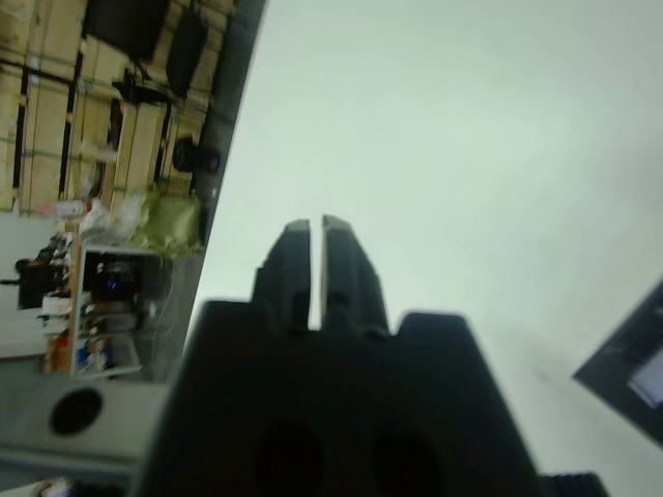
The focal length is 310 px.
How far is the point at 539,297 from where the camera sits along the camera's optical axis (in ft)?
0.566

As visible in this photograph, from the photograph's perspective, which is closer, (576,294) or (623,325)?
(623,325)

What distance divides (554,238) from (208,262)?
47.7 centimetres

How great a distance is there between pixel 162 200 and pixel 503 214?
7.335 feet

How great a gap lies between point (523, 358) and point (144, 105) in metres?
2.572

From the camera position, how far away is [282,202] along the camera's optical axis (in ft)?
1.211

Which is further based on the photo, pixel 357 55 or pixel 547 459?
pixel 357 55

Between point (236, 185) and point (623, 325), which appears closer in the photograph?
point (623, 325)

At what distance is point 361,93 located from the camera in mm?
286

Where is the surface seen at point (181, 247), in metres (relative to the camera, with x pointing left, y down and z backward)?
(0.940, -0.014, -2.186)

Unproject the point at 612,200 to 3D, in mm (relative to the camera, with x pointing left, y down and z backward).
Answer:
(-152, -25, -152)

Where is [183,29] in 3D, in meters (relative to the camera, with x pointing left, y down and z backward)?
(0.765, -1.306, -1.796)

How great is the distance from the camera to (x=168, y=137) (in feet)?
7.453

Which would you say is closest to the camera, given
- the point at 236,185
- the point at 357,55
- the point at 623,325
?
the point at 623,325

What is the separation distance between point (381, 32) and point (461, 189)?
6.73 inches

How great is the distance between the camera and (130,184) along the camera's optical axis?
2.269 metres

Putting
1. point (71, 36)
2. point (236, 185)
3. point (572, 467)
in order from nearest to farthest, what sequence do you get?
1. point (572, 467)
2. point (236, 185)
3. point (71, 36)

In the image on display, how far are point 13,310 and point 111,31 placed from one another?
3.066 m

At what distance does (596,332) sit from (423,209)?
4.82 inches

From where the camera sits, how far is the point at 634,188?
0.145 meters

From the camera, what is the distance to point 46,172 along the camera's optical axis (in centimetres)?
209.0

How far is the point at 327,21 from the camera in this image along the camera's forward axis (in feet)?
1.080

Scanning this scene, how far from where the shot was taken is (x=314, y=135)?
13.10 inches
